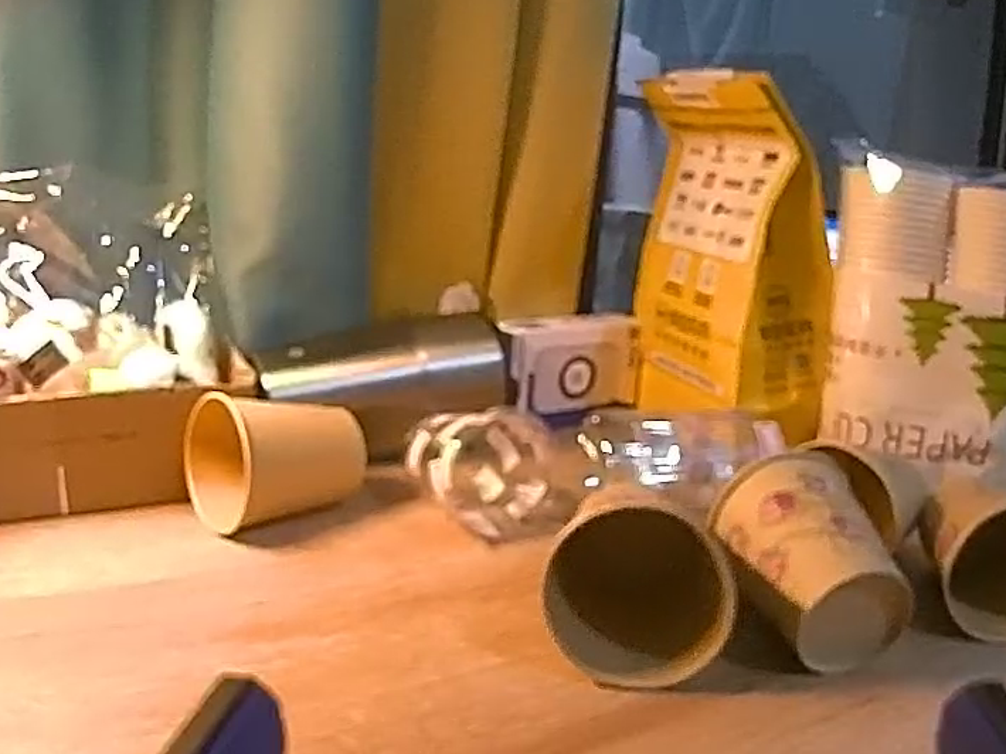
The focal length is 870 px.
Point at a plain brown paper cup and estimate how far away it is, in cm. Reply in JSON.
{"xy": [258, 464], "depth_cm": 39.5}
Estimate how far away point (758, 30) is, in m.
1.460
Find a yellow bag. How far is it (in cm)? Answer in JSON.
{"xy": [731, 304], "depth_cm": 54.8}
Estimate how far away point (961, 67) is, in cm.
127.2
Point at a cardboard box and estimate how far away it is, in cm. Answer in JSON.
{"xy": [14, 457], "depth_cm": 37.0}
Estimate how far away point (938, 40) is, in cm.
132.7
